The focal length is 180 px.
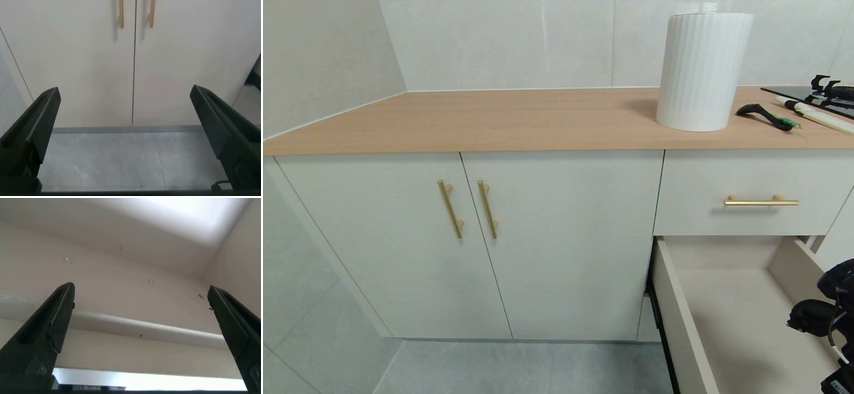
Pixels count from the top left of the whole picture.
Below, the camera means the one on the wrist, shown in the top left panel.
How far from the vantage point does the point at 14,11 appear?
45.9 cm

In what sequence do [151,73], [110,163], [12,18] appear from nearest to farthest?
[12,18], [151,73], [110,163]

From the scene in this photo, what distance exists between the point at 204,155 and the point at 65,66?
70.4cm

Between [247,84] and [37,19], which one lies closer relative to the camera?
[37,19]

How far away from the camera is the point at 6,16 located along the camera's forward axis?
0.47m

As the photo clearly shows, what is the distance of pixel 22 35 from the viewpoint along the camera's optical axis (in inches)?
19.84

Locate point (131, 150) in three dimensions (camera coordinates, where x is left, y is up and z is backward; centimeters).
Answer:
(-0.1, -24.7, -82.6)

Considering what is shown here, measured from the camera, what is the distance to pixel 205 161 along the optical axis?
2.610 ft

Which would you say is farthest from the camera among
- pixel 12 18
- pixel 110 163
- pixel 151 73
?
pixel 110 163

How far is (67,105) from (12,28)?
0.33 m

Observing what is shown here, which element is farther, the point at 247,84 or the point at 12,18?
the point at 247,84

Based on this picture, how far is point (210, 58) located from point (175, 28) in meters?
0.17

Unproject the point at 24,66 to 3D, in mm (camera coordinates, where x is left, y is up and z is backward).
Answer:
(367, 109, -573)

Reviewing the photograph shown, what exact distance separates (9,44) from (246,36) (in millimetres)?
722

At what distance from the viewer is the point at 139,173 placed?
2.443 feet

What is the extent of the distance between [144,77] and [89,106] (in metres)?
0.26

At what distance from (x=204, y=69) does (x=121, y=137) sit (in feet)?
1.61

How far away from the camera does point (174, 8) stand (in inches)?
19.18

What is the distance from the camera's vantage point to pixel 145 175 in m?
0.74

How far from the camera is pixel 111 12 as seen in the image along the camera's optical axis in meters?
0.48

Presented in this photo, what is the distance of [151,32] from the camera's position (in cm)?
52.6

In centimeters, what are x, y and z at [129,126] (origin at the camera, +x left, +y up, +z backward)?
(0.7, -13.0, -80.2)
